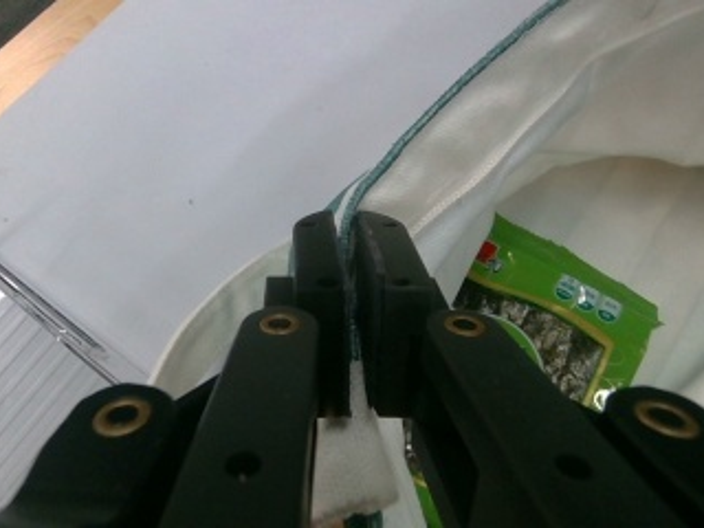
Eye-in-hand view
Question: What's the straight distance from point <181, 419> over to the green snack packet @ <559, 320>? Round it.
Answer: 20 cm

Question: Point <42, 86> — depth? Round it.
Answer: 27 cm

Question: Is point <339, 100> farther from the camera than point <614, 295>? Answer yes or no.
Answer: yes

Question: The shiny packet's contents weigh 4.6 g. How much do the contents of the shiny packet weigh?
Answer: 4.6 g

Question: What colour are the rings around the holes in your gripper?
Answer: They are a brassy gold colour.

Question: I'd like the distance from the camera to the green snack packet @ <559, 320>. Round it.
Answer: 22 cm

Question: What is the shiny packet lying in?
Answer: The open white fabric item

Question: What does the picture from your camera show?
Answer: Black gripper fingers are pinching the teal-trimmed edge of an open white fabric item, with a packet inside it and a plain white surface behind.

